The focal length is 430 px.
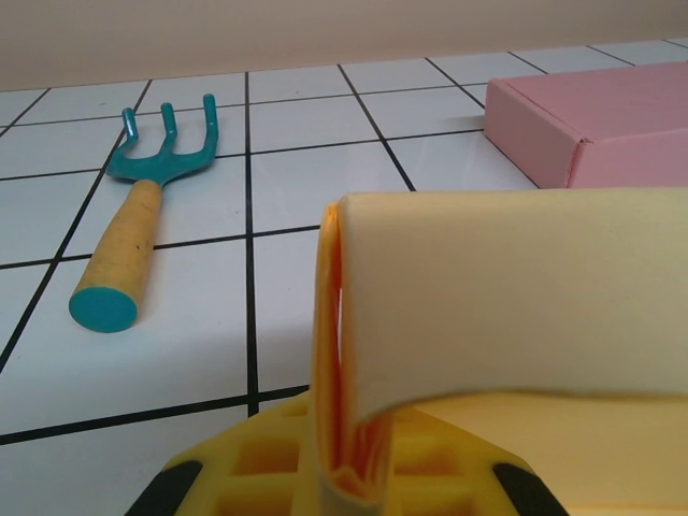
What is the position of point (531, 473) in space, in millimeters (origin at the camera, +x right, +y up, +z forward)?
(27, -31, 61)

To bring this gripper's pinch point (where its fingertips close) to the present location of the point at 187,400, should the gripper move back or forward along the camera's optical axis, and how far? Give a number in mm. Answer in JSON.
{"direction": "forward", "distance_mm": 61}

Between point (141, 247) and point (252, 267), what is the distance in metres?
0.05

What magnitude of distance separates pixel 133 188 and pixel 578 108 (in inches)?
10.27

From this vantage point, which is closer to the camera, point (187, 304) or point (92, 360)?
point (92, 360)

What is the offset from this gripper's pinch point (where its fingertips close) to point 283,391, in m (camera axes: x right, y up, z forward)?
(-0.023, -0.014, 0.062)

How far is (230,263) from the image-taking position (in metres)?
0.21

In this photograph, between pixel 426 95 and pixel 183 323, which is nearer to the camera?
pixel 183 323

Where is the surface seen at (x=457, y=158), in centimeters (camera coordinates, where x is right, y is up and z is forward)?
(7.9, 7.0, 29.1)

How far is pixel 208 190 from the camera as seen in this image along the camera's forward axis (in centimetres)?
26.7

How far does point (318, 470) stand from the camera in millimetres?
61

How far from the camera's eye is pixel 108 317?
0.571 ft

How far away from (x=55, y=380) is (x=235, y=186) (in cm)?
14.9

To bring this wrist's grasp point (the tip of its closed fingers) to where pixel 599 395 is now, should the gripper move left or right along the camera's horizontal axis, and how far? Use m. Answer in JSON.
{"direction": "right", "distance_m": 0.039}

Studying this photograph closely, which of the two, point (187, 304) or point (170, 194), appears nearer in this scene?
point (187, 304)

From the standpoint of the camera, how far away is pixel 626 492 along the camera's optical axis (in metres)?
0.12

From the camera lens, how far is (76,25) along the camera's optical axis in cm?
43.2

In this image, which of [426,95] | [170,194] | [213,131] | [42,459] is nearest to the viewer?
[42,459]

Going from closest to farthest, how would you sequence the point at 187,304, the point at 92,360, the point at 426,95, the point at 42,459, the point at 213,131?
the point at 42,459 → the point at 92,360 → the point at 187,304 → the point at 213,131 → the point at 426,95

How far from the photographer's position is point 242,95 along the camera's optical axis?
40.0cm

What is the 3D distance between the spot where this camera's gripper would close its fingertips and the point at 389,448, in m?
0.03

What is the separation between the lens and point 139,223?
8.22 inches

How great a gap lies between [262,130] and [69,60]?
0.28 m

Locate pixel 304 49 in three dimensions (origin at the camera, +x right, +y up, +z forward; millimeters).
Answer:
(-42, 239, 481)

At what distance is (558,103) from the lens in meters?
0.25

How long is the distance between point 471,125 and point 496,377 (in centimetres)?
30.4

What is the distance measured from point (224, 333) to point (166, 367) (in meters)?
0.03
